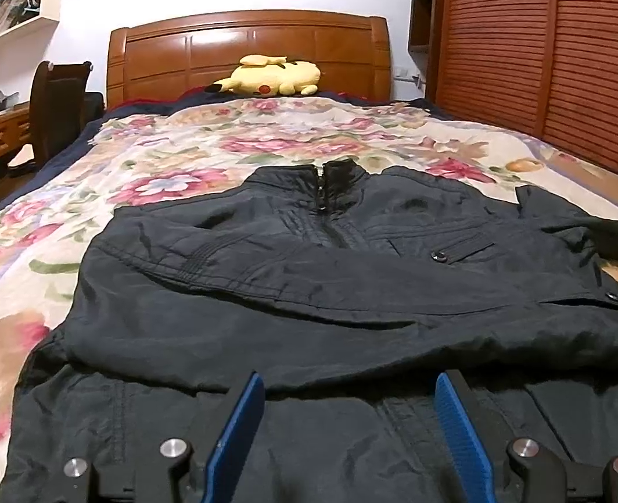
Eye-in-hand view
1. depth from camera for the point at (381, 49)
around 1686 mm
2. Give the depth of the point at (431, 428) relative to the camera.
around 148 mm
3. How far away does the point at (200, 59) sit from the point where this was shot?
around 1503 mm
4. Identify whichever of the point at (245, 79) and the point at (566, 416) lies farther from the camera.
the point at (245, 79)
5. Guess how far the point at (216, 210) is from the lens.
around 395 mm
